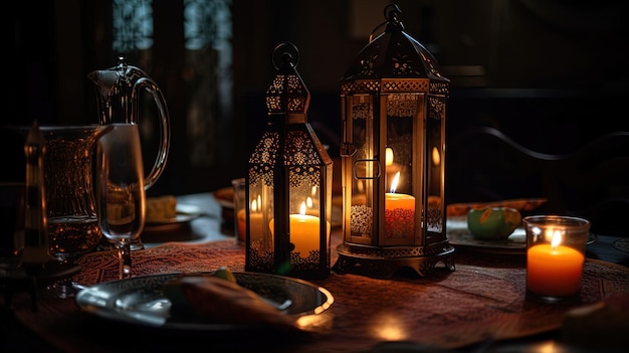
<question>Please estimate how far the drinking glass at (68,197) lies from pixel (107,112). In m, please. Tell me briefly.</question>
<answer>About 0.12 metres.</answer>
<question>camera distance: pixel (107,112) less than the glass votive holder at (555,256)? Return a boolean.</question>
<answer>false</answer>
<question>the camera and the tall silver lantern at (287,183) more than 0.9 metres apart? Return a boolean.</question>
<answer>true</answer>
